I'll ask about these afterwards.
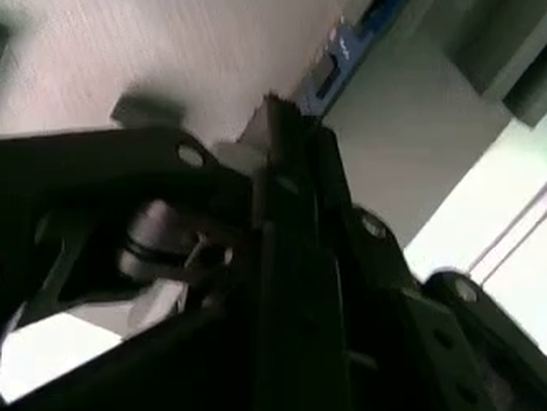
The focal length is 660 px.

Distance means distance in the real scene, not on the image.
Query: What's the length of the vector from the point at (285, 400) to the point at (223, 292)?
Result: 0.029 metres
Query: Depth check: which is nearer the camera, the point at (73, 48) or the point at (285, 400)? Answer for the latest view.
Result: The point at (285, 400)
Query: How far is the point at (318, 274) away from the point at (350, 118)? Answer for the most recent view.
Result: 0.078 metres
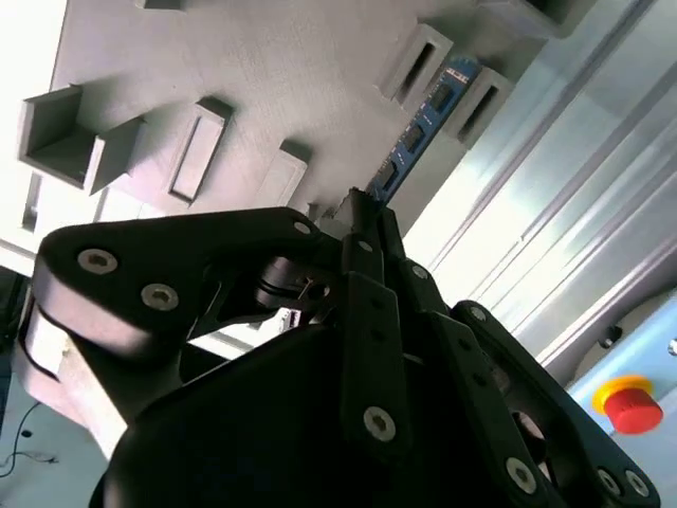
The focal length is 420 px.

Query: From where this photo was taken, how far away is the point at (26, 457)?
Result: 1.561 metres
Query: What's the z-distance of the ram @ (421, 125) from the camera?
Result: 0.155 metres
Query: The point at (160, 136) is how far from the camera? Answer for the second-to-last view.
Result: 0.118 metres
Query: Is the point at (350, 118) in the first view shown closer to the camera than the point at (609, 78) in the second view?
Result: Yes
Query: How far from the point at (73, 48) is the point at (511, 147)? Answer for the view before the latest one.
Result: 0.117 metres
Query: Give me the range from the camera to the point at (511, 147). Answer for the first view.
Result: 0.178 metres
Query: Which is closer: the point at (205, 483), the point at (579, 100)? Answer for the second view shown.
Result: The point at (205, 483)
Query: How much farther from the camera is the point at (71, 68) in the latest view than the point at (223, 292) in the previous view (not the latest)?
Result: 0.113 metres
